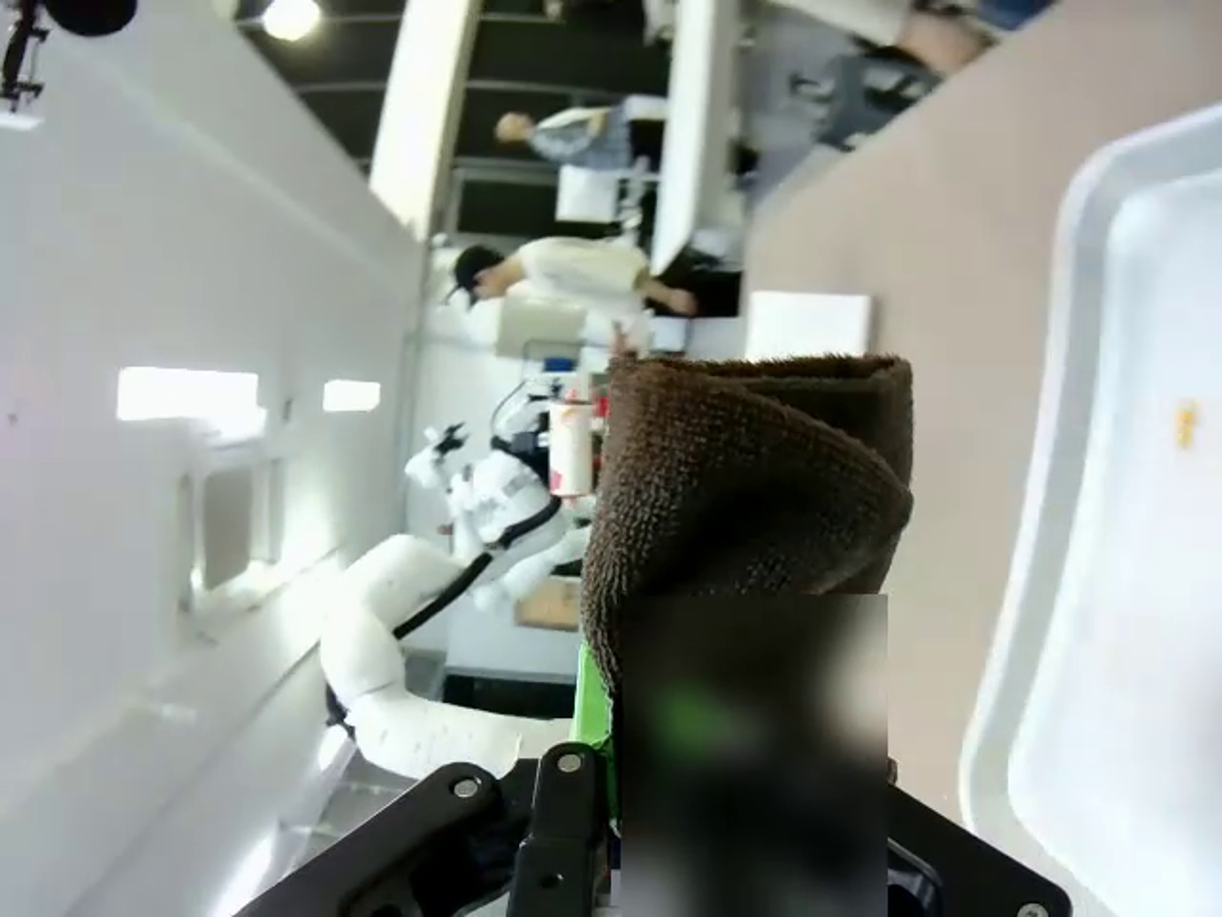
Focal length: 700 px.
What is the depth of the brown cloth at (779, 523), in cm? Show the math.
True size: about 6.2 cm
Endpoints: (595, 526), (906, 521)
Size in pixels = sqrt((906 - 595)^2 + (526 - 521)^2) = 311 px
Depth = focal length * true size / size in pixels = 700 * 6.2 / 311 = 14.0 cm
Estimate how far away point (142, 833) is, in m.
1.833
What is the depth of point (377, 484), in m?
4.805
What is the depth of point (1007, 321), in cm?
37.4
